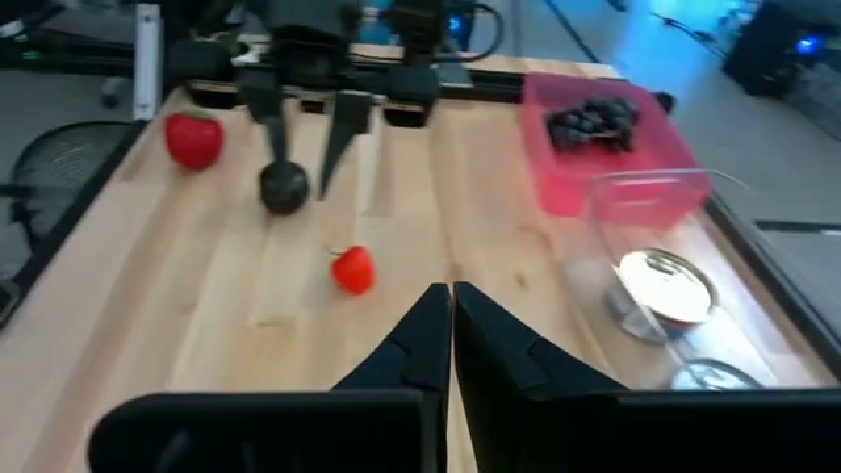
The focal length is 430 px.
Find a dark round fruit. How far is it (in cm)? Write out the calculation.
Pixel: (284, 187)
Opposite edges: (260, 190), (309, 185)
Size in pixels = sqrt((309 - 260)**2 + (190 - 185)**2) = 49 px
Actual size ~ 5.0 cm
Distance = focal length * actual size / size in pixels = 430 * 5.0 / 49 = 43.9 cm
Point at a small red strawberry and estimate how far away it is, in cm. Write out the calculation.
Pixel: (351, 268)
Opposite edges: (353, 246), (353, 294)
Size in pixels = 294 - 246 = 48 px
Actual size ~ 4.5 cm
Distance = focal length * actual size / size in pixels = 430 * 4.5 / 48 = 40.3 cm
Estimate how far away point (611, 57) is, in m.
3.122
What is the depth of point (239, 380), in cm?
33.2
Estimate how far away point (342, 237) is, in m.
0.450
